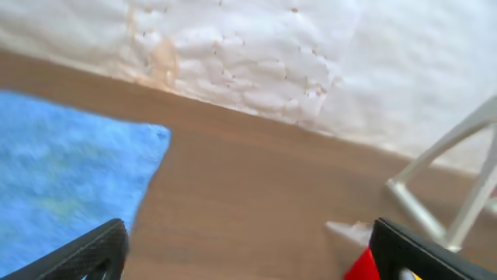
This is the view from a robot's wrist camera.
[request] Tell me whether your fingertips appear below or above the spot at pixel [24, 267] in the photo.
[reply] above
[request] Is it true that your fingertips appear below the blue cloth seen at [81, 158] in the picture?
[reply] yes
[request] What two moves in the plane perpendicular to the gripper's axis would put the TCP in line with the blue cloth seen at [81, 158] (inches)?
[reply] left by 8.9 in, down by 3.7 in
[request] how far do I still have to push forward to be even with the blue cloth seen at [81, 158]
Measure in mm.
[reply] 200 mm
